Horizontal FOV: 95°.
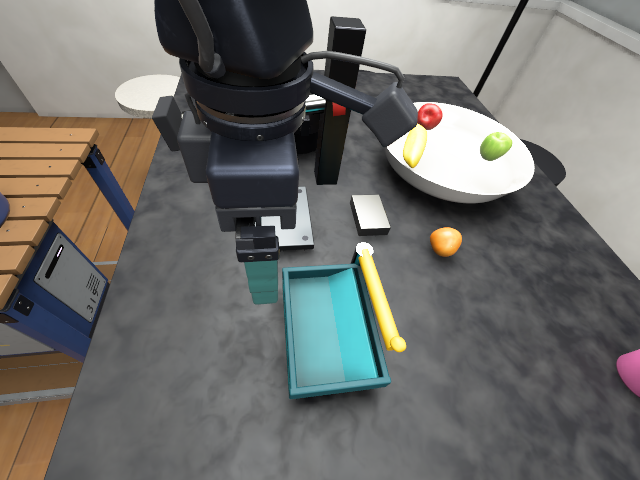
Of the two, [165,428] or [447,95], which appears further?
[447,95]

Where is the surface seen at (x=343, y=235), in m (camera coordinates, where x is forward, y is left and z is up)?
(0.558, -0.045, 0.009)

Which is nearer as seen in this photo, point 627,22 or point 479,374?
point 479,374

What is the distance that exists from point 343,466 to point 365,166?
22.43 inches

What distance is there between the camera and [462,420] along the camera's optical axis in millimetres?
386

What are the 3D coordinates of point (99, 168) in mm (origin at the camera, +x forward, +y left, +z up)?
(900, 680, 221)

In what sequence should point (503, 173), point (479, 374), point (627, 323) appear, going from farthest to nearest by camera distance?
point (503, 173)
point (627, 323)
point (479, 374)

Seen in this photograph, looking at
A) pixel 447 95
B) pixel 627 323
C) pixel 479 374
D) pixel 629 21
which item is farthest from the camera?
pixel 629 21

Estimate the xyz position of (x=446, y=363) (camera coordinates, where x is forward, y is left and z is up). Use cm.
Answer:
(42.9, -18.6, -18.2)

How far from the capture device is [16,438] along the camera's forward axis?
1058 millimetres

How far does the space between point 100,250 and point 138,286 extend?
1.420 m

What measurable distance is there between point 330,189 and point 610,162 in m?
2.151

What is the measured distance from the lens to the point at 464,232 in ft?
1.950

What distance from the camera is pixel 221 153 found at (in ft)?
0.499

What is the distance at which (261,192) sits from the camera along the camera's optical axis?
6.22 inches

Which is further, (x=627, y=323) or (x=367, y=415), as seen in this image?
(x=627, y=323)

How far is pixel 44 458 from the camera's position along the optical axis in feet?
3.389

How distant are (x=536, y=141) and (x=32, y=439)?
11.036 feet

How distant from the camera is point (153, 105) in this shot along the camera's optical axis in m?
1.282

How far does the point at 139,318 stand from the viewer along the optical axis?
0.425 metres

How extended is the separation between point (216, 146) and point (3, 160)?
962 mm

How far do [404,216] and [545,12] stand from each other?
8.521 ft

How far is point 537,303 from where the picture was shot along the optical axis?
50.8cm
